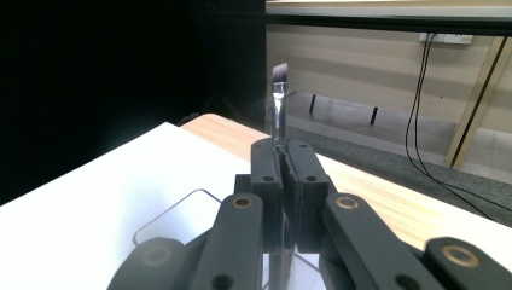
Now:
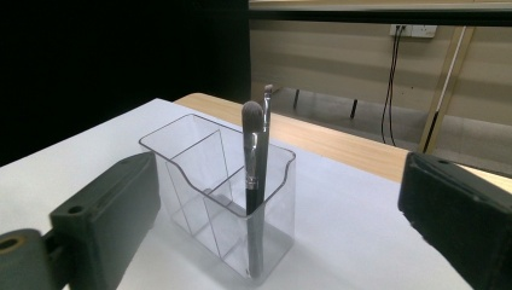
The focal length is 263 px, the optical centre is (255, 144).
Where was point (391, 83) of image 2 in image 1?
[419, 93]
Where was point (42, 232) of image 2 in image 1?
out of view
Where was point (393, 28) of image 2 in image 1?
[423, 34]
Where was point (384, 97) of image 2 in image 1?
[410, 106]
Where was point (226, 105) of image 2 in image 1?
[241, 132]
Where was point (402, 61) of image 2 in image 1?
[432, 68]
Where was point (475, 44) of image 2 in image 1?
out of view
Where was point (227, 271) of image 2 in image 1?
out of view
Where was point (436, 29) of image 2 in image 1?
[473, 36]
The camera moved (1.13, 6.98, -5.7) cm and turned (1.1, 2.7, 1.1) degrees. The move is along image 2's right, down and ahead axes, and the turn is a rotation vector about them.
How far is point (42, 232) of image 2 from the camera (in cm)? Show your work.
Same point in image 1: out of view, so can't triangulate
Depth: about 28.2 cm
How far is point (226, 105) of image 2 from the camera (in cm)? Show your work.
Same point in image 1: (241, 132)
Lens distortion: small
Without the rotation = (241, 132) rotated by (-1.1, -2.7, -1.1) degrees = (228, 137)
Disparity in y = 137 - 105 = 32 px
Pixels from centre = 137 - 144 = -7 px
Depth = (focal length * move down - pixels from centre * move ahead) / disparity = (263 * 6.98 - (-7) * (-5.7)) / 32 = (1835.74 - 39.9) / 32 = 1795.84 / 32 = 56.1 cm
